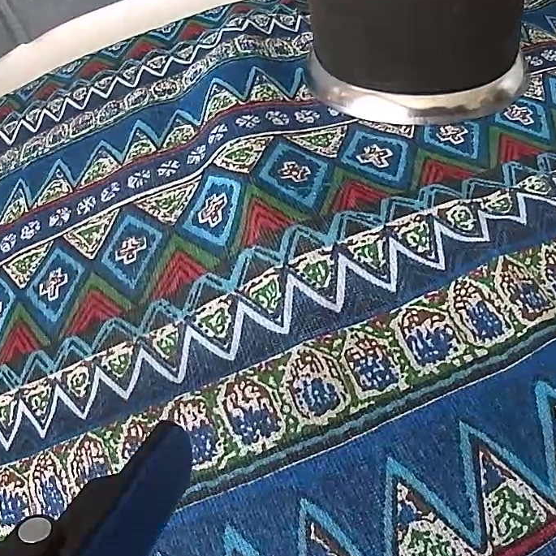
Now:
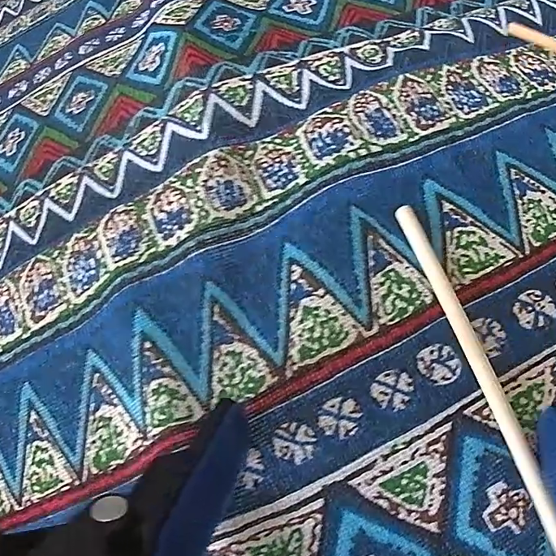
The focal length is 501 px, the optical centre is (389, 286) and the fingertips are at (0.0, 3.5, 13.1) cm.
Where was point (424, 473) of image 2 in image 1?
out of view
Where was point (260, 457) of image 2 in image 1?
out of view
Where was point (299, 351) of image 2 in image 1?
out of view
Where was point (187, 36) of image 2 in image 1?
[253, 188]
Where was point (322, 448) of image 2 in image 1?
out of view
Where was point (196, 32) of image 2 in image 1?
[262, 183]
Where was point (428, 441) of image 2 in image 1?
out of view
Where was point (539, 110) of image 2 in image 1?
out of view
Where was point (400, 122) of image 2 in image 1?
[505, 314]
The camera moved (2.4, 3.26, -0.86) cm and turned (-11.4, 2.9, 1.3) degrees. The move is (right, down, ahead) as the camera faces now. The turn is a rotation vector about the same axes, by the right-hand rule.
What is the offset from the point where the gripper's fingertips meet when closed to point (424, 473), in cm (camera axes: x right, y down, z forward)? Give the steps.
Same point in image 1: out of view, so can't triangulate
Depth ≈ 11.8 cm
Right of the camera ≈ 0.9 cm
Down from the camera ≈ 4.7 cm
Offset = (right, down, depth) - fingertips = (0.9, 4.7, 11.8) - (0.0, 3.5, 13.1) = (0.9, 1.2, -1.3) cm
Would closing now pinch that exact spot? yes
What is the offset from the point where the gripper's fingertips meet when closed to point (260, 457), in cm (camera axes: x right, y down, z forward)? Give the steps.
Same point in image 1: out of view, so can't triangulate
Depth ≈ 11.9 cm
Right of the camera ≈ -3.3 cm
Down from the camera ≈ 4.3 cm
Offset = (right, down, depth) - fingertips = (-3.3, 4.3, 11.9) - (0.0, 3.5, 13.1) = (-3.3, 0.8, -1.2) cm
Would closing now pinch that exact spot? maybe
